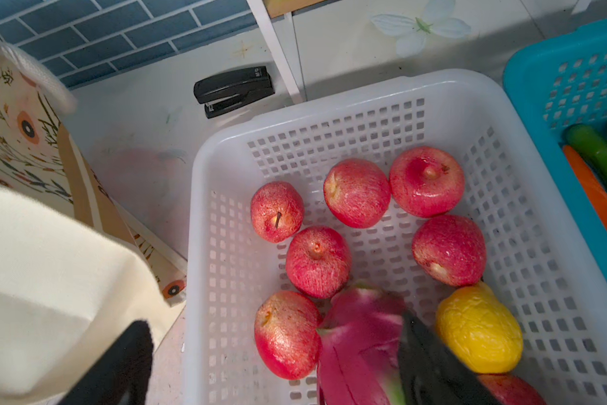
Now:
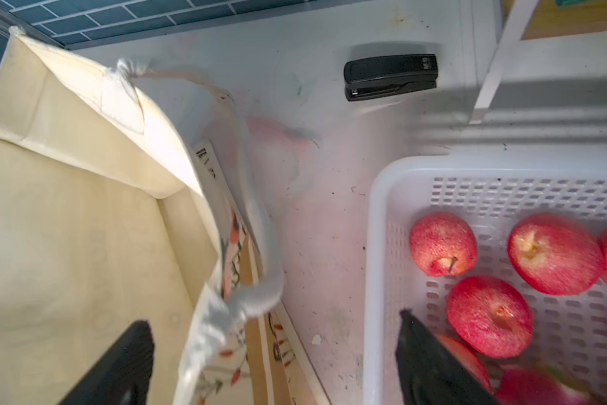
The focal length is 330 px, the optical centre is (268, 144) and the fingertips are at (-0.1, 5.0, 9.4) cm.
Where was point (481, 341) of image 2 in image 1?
[305, 280]
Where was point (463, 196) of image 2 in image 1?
[283, 161]
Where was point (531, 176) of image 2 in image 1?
[313, 122]
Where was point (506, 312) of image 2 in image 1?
[321, 246]
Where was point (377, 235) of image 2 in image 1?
[199, 199]
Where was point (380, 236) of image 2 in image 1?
[202, 200]
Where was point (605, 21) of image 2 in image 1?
out of view
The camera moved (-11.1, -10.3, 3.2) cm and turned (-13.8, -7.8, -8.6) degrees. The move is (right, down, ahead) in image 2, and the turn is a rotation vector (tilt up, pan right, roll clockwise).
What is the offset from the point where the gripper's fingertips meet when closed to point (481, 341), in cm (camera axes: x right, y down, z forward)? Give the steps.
Match in image 1: (305, 280)
Lens distortion: small
Without the rotation = (305, 280) rotated by (13.8, 7.8, 8.6) degrees = (333, 203)
Disparity in x = 333 - 481 = -148 px
Pixels from centre = 333 - 268 = 65 px
Depth = (focal length × move right - pixels from centre × move ahead) / disparity = (330 × (-11.1) - 65 × 3.2) / (-148) = (-3663 - 208) / (-148) = -3871 / (-148) = 26.2 cm
Right of the camera ≈ 16.9 cm
Down from the camera ≈ 14.6 cm
From the fingertips = (right, down, depth) - fingertips = (16.9, 14.6, 26.2) - (-0.1, 5.0, 9.4) = (17.0, 9.6, 16.8) cm
Between the fingers? no
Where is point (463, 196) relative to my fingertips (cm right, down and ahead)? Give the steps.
Match in image 1: (283, 161)
Lens distortion: small
Without the rotation = (283, 161) rotated by (13.8, 7.8, 8.6) degrees = (333, 86)
Disparity in x = 333 - 463 = -130 px
Pixels from centre = 333 - 268 = 65 px
Depth = (focal length × move right - pixels from centre × move ahead) / disparity = (330 × (-11.1) - 65 × 3.2) / (-130) = (-3663 - 208) / (-130) = -3871 / (-130) = 29.8 cm
Right of the camera ≈ 17.6 cm
Down from the camera ≈ 4.3 cm
From the fingertips = (right, down, depth) - fingertips = (17.6, 4.3, 29.8) - (-0.1, 5.0, 9.4) = (17.7, -0.7, 20.4) cm
Between the fingers? no
